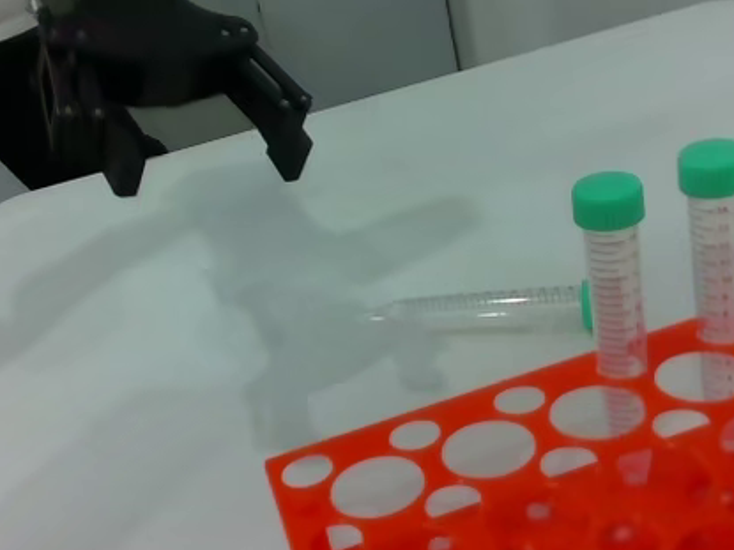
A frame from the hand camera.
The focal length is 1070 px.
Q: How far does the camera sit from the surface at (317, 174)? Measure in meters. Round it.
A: 0.73
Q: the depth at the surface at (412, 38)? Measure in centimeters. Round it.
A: 215
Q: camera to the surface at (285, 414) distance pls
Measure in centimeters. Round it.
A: 49
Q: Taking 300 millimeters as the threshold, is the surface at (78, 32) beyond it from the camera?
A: Yes.
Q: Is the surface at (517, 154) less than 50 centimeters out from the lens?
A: No.
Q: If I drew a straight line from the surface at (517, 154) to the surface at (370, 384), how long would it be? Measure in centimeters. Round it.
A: 25
